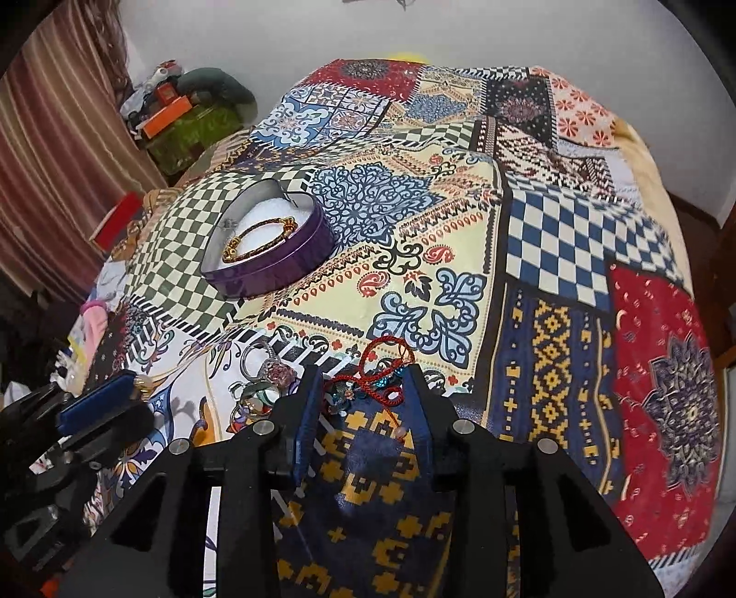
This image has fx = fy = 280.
Query: What's the distance to point <336, 427> from the camera position in centimeters? Just the number.
Result: 11.0
Query: Does the camera see point <531, 370> from a shorter distance than point <345, 158>? (Y/N)
Result: Y
Query: How far into the scene is point <543, 191>, counting from the camera in centimeters? Just the number.
Result: 17.8
Query: Could you figure out which of point <426, 171> and point <245, 402> is farther away?
Result: point <426, 171>
Query: Is point <177, 259> more than 50 centimeters from where the picture was taken? (Y/N)
Result: N
